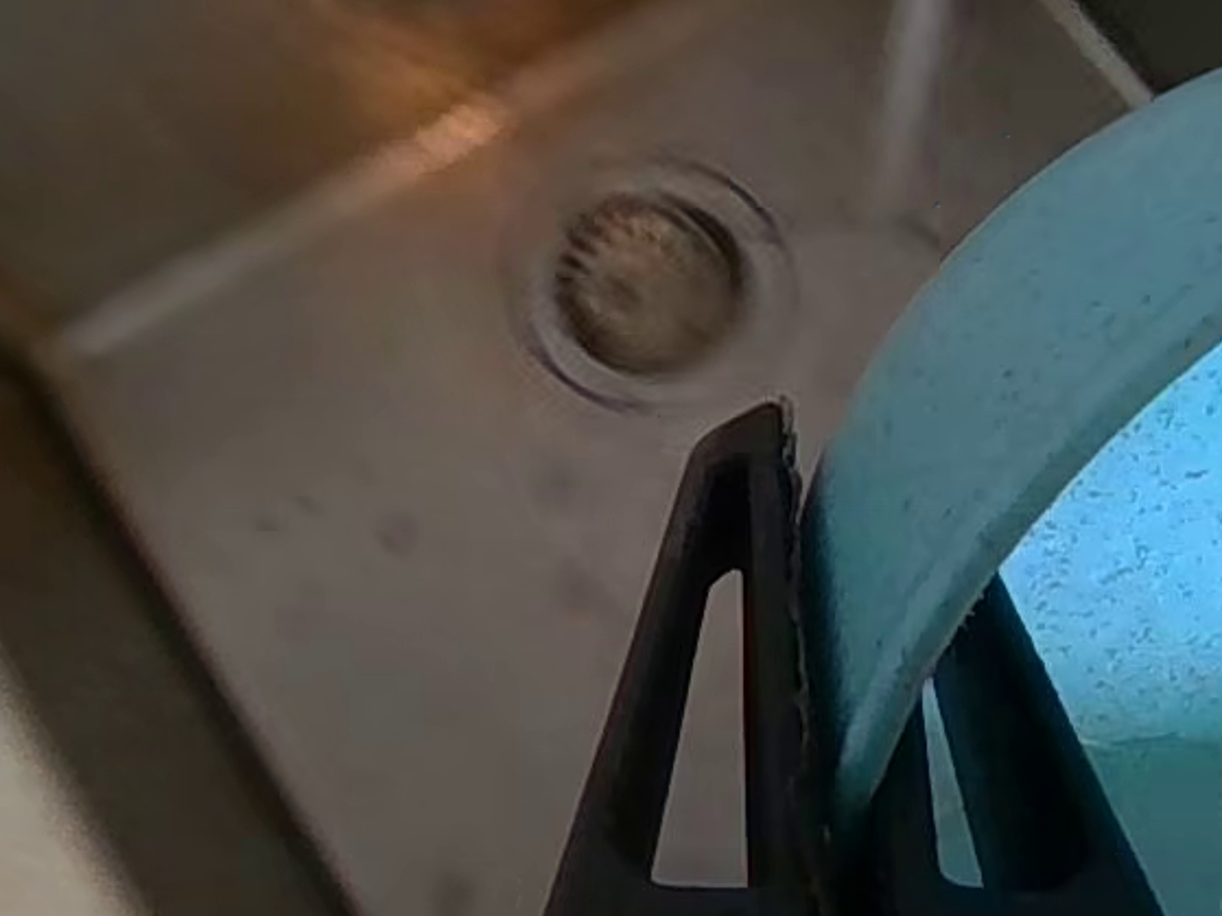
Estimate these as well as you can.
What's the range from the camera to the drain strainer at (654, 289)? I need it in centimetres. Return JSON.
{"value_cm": 60.8}

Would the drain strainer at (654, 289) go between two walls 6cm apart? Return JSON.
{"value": false}

